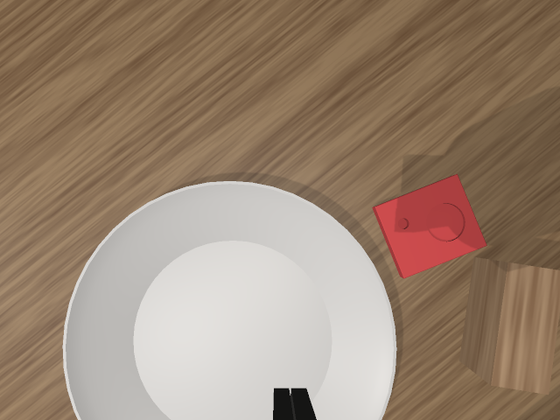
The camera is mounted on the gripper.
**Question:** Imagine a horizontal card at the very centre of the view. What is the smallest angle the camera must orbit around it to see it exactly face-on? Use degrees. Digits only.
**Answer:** 2

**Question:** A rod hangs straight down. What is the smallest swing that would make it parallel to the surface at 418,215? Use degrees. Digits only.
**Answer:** 90

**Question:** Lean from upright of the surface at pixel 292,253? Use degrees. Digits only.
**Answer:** 65

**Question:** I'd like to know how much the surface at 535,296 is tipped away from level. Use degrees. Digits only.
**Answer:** 0

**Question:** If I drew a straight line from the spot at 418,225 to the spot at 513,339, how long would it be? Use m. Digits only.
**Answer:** 0.10

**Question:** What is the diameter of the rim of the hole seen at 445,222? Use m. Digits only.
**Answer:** 0.03

